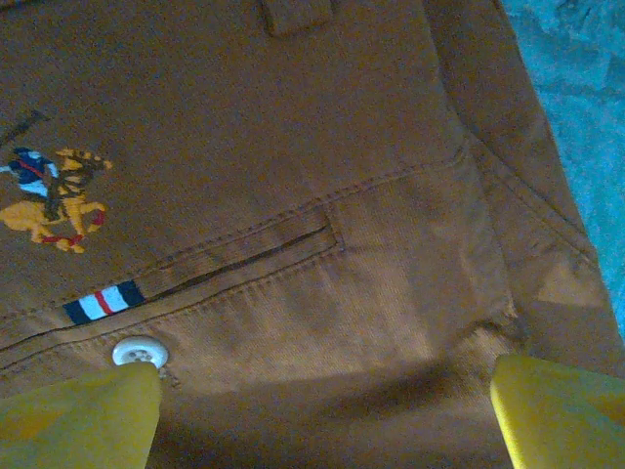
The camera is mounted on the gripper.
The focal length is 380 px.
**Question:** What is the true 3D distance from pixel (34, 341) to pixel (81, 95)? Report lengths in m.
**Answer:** About 0.082 m.

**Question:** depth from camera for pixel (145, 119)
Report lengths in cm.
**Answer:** I'd estimate 11.5 cm.

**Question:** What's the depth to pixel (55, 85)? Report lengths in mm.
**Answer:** Looks like 106 mm.

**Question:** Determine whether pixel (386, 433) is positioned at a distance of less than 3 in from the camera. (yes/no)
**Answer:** No

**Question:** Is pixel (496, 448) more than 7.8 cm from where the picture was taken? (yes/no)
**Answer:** Yes

